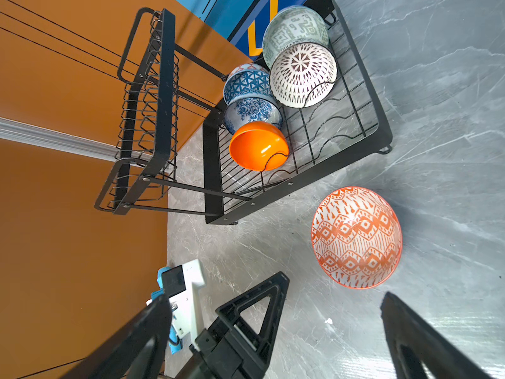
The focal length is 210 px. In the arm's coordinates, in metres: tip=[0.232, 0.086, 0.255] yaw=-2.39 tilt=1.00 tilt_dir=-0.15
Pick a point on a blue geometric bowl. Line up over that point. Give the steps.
Blue geometric bowl: at (248, 83)
Spot straight below the gripper: (397, 267)
Offset right in the picture ≈ -0.210 m
Offset up in the picture ≈ 0.307 m
Picture right, in the arm's axes = (cos(yaw), sin(yaw)) = (cos(-2.39), sin(-2.39)) = (-0.731, -0.683)
Picture up, in the arm's axes = (-sin(yaw), cos(yaw)) = (0.683, -0.731)
Move = offset right × picture right + offset up × picture up = -0.210 × (-0.731, -0.683) + 0.307 × (0.683, -0.731) = (0.363, -0.081) m
Goal = tip + move = (0.232, 0.086) + (0.363, -0.081) = (0.595, 0.005) m
Distance to move = √(0.363² + (-0.081)²) = 0.372 m
Lined up already (within 0.02 m)? 0.372 ≥ 0.02, so no
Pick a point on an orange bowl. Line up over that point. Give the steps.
Orange bowl: at (258, 147)
Spot straight below the gripper: (397, 267)
Offset right in the picture ≈ -0.224 m
Offset up in the picture ≈ 0.197 m
Picture right, in the arm's axes = (cos(yaw), sin(yaw)) = (cos(-2.39), sin(-2.39)) = (-0.731, -0.683)
Picture up, in the arm's axes = (-sin(yaw), cos(yaw)) = (0.683, -0.731)
Move = offset right × picture right + offset up × picture up = -0.224 × (-0.731, -0.683) + 0.197 × (0.683, -0.731) = (0.298, 0.009) m
Goal = tip + move = (0.232, 0.086) + (0.298, 0.009) = (0.530, 0.095) m
Distance to move = √(0.298² + 0.009²) = 0.298 m
Lined up already (within 0.02 m)? 0.298 ≥ 0.02, so no
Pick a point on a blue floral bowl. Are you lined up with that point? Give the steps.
Blue floral bowl: at (250, 109)
Spot straight below the gripper: (397, 267)
Offset right in the picture ≈ -0.212 m
Offset up in the picture ≈ 0.257 m
Picture right, in the arm's axes = (cos(yaw), sin(yaw)) = (cos(-2.39), sin(-2.39)) = (-0.731, -0.683)
Picture up, in the arm's axes = (-sin(yaw), cos(yaw)) = (0.683, -0.731)
Move = offset right × picture right + offset up × picture up = -0.212 × (-0.731, -0.683) + 0.257 × (0.683, -0.731) = (0.331, -0.043) m
Goal = tip + move = (0.232, 0.086) + (0.331, -0.043) = (0.563, 0.043) m
Distance to move = √(0.331² + (-0.043)²) = 0.334 m
Lined up (within 0.02 m)? 0.334 ≥ 0.02, so no
